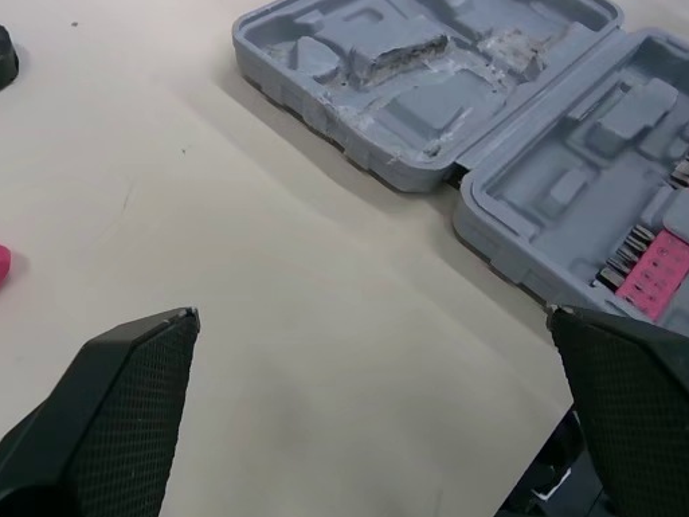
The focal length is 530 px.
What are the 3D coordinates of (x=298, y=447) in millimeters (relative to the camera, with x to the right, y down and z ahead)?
(-14, 56, 153)

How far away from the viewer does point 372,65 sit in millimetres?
245

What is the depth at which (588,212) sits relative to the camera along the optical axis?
0.732 feet

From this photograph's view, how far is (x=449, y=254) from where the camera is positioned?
20.3 cm

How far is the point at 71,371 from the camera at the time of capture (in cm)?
6.9

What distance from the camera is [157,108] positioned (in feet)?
0.727

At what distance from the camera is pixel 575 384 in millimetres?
93

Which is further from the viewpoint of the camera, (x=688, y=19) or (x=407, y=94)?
(x=688, y=19)

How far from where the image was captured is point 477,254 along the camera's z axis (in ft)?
0.673

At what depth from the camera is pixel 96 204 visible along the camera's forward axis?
19.0cm

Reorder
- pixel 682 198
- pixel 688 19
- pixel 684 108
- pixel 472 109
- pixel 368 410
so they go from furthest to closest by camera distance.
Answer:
pixel 688 19
pixel 684 108
pixel 472 109
pixel 682 198
pixel 368 410

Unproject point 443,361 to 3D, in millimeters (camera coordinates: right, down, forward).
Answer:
(33, 35, 176)

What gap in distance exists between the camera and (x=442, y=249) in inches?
8.01

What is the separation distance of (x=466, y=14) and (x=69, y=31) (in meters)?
0.198

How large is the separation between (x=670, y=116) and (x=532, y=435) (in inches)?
7.61

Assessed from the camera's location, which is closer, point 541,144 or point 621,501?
point 621,501

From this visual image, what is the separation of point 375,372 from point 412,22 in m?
0.185

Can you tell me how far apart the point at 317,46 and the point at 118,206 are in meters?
0.121

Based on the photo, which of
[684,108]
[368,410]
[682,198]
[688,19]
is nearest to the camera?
[368,410]

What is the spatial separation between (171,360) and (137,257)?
0.103 m

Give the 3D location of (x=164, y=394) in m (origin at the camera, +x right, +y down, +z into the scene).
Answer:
(-0.029, 0.022, 0.084)

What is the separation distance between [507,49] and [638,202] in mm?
109

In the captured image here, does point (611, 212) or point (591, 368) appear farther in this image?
point (611, 212)
